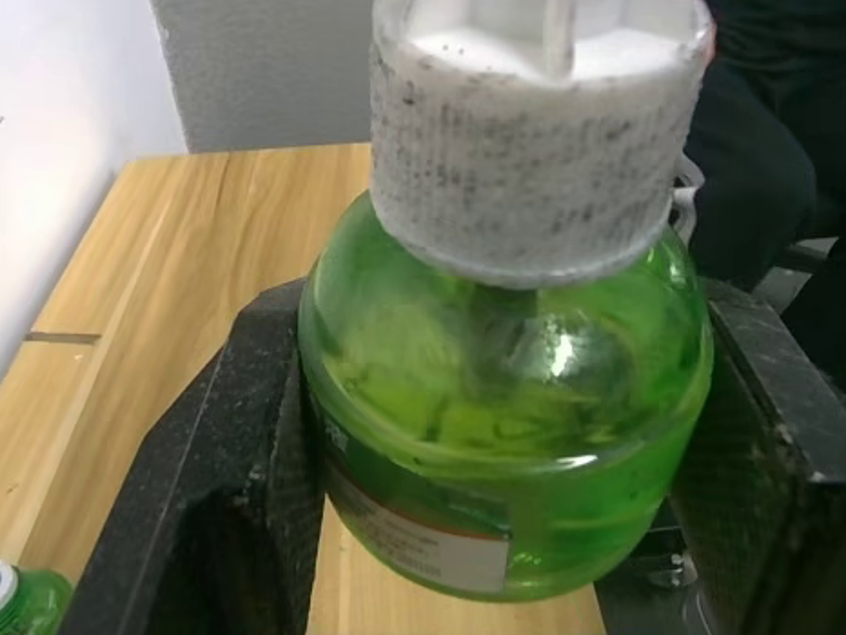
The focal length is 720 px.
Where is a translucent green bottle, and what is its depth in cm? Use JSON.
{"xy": [509, 429], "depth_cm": 6.1}
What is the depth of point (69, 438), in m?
0.34
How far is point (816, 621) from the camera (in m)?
0.06
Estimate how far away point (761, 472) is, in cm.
6.2
